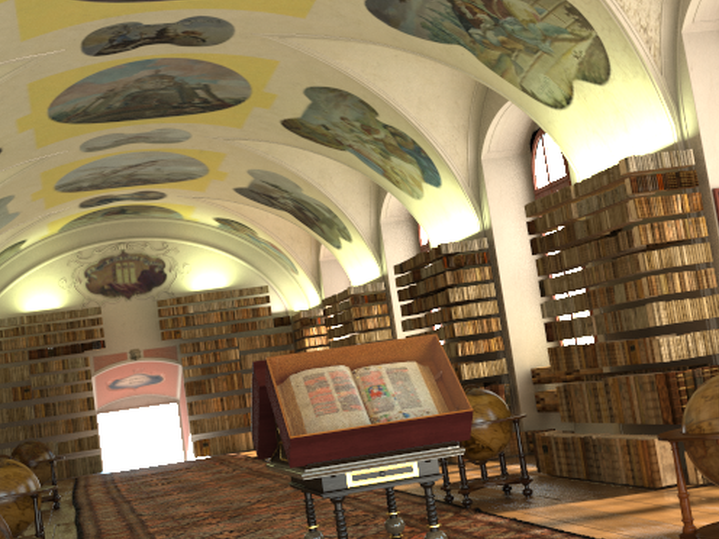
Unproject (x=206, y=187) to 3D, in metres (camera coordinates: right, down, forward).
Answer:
(-4.06, -2.17, 33.94)

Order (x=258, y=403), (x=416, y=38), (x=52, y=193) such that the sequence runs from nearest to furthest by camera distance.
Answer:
(x=258, y=403) < (x=416, y=38) < (x=52, y=193)

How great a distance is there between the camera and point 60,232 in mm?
38750

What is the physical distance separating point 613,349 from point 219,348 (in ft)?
77.7

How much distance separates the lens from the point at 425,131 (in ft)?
74.2

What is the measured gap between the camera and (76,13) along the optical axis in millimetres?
18090

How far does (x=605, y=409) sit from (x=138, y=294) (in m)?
24.4

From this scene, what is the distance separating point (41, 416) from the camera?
37.3 m

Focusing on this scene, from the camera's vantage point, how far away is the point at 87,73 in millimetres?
21515

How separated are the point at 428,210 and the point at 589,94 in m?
8.66

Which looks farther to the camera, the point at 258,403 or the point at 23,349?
the point at 23,349

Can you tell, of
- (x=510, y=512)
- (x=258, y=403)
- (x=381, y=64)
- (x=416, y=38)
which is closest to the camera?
(x=258, y=403)

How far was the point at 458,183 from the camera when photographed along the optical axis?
23176 mm

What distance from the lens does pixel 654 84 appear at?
1559 cm

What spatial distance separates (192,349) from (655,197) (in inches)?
988

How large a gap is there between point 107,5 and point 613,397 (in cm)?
884

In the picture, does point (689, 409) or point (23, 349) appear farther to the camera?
point (23, 349)

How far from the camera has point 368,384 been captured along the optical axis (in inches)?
346

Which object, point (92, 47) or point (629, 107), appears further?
point (92, 47)

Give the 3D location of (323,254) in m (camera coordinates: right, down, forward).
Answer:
(-1.06, -0.46, 38.17)

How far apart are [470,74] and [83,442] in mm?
22134

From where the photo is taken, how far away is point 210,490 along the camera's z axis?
24.2m

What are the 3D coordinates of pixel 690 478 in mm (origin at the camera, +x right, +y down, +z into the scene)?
(3703, 2336, 14591)
